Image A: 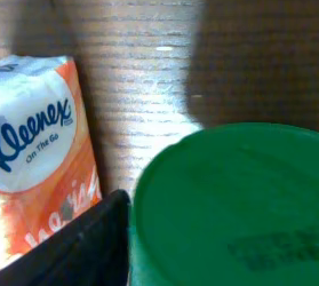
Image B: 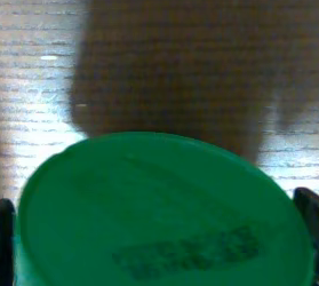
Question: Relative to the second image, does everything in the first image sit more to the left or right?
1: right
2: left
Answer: 1

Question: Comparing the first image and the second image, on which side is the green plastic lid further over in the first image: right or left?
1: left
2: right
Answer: 2

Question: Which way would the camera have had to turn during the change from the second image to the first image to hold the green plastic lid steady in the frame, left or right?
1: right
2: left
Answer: 1

